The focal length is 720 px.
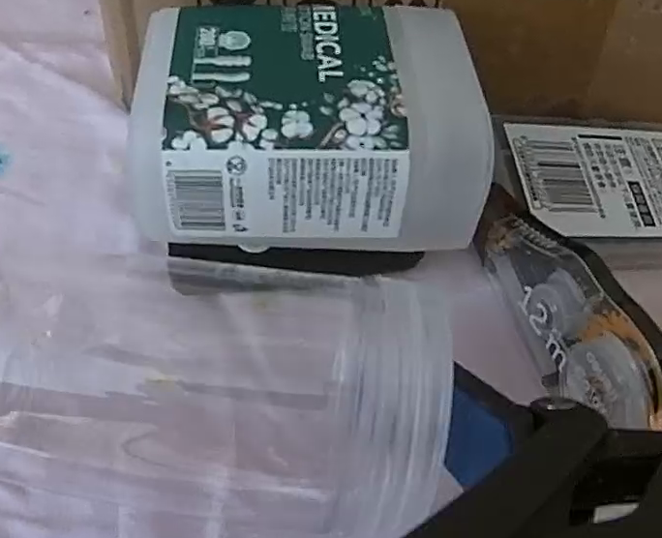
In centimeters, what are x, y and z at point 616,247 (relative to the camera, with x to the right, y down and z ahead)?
(8.7, -0.5, 20.7)

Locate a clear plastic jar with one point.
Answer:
(195, 392)

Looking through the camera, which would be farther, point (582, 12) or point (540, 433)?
point (582, 12)

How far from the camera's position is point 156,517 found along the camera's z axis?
0.15 meters

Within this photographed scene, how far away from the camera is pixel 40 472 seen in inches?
5.98

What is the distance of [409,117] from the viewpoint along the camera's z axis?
15.8cm

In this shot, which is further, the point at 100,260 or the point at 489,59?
the point at 489,59

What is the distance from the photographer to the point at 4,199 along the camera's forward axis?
19.5 cm

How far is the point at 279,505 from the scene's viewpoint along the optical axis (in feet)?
0.51

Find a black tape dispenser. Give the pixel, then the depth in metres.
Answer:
[584, 314], 0.159 metres

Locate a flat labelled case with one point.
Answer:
(613, 168)

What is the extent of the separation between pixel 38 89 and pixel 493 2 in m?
0.15

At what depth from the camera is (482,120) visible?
0.527 ft

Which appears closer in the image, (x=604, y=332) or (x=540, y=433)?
(x=540, y=433)

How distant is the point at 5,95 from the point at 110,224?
0.229ft

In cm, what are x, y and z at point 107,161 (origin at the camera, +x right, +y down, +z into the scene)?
(-6.7, -3.2, 20.9)

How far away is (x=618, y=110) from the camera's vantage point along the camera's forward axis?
23.0 cm

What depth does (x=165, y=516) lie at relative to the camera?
0.498ft

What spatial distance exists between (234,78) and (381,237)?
0.167 feet

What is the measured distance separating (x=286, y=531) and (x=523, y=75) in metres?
0.15
